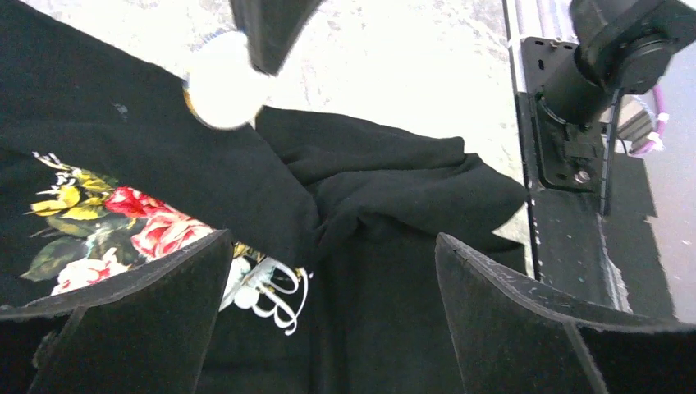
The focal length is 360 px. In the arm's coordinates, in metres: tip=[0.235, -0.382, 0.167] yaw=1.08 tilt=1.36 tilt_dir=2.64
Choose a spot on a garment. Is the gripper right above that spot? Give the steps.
Garment: pixel (334, 190)
Spot straight below the gripper: (329, 305)
Offset right in the picture ≈ 0.000 m
Offset up in the picture ≈ 0.069 m
Picture right, in the arm's axes = (cos(yaw), sin(yaw)) = (cos(1.08), sin(1.08)) = (0.471, 0.882)
Picture up, in the arm's axes = (-sin(yaw), cos(yaw)) = (-0.882, 0.471)
Move = offset right * picture right + offset up * picture up = 0.000 * (0.471, 0.882) + 0.069 * (-0.882, 0.471) = (-0.061, 0.032) m
New position = tip + move = (0.235, -0.382) + (-0.061, 0.032) = (0.174, -0.350) m
Distance to move = sqrt((-0.061)^2 + 0.032^2) = 0.069 m
Lined up (within 0.02 m)? 0.069 >= 0.02, so no
